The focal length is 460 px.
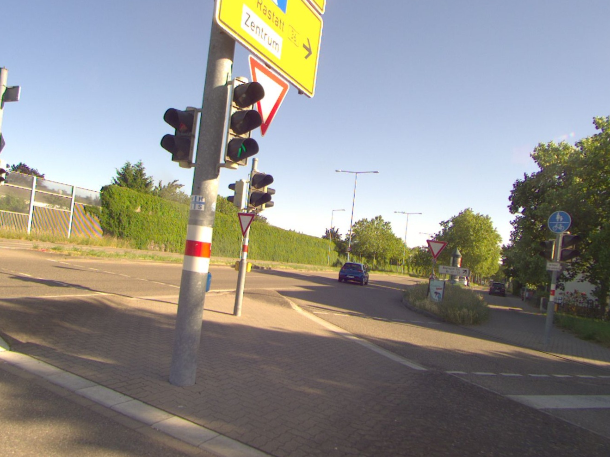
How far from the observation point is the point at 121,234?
4381 cm

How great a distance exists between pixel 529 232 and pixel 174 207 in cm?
3747

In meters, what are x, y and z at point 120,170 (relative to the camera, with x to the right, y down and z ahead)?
(-24.25, -7.35, 58.90)

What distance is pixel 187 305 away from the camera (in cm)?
1034

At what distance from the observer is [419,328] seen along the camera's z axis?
12.7 metres

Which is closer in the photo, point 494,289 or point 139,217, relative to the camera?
point 139,217

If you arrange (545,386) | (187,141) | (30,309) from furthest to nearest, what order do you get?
1. (545,386)
2. (30,309)
3. (187,141)

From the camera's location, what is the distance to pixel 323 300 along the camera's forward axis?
1655cm

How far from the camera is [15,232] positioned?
3411cm

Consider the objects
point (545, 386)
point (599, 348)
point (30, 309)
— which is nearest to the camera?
point (30, 309)

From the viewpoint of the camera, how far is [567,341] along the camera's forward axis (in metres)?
14.3

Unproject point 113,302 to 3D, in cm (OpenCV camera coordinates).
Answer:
(-379, 141, 876)

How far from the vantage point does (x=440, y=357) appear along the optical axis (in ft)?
28.8

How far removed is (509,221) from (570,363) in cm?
2329

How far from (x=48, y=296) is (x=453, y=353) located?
27.4 feet

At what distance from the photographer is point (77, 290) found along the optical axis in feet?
33.2

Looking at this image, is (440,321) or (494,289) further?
(494,289)

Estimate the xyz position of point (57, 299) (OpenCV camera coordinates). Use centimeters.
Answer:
(-445, 122, 790)

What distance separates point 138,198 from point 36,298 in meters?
41.7

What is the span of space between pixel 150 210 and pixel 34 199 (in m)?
13.2

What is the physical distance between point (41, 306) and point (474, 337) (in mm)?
10628

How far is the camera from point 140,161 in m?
59.5

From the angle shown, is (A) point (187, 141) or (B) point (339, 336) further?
(B) point (339, 336)
